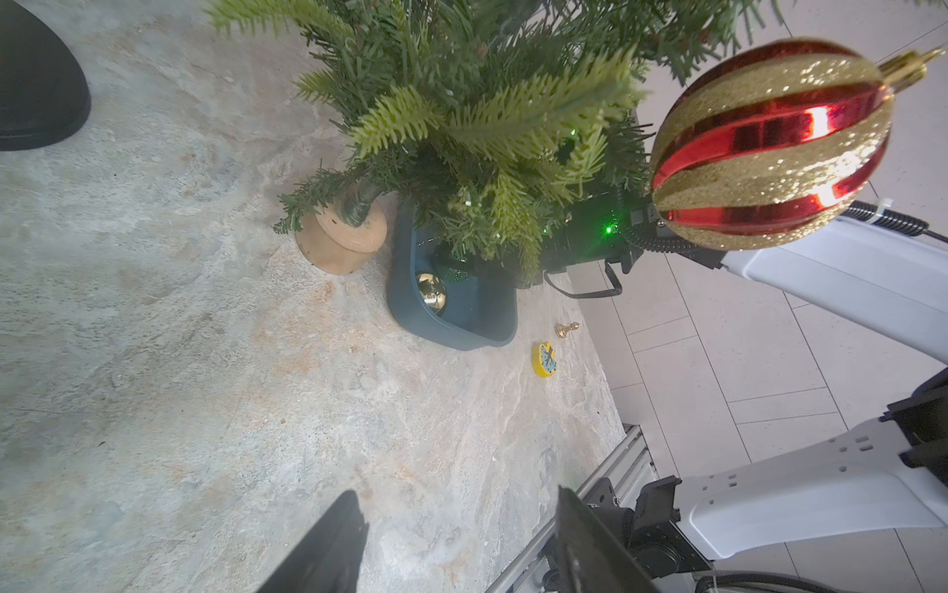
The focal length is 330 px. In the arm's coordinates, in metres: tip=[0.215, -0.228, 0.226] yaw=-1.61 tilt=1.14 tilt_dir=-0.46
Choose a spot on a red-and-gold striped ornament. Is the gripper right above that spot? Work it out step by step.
Red-and-gold striped ornament: at (770, 143)
Where the gripper would land: (258, 503)
Offset right in the image ≈ 0.067 m
Offset up in the image ≈ 0.109 m
Image right, in the arm's axes = (cos(yaw), sin(yaw)) = (cos(-1.61), sin(-1.61)) = (-0.039, -0.999)
Image up, in the arm's axes = (-sin(yaw), cos(yaw)) = (0.999, -0.039)
Move = offset right × image right + offset up × image up = 0.067 × (-0.039, -0.999) + 0.109 × (0.999, -0.039) = (0.106, -0.071) m
New position = tip + move = (0.215, -0.228) + (0.106, -0.071) = (0.321, -0.299) m
Length of the move = √(0.106² + (-0.071)²) = 0.128 m
Lined up (within 0.02 m)? 0.128 ≥ 0.02, so no
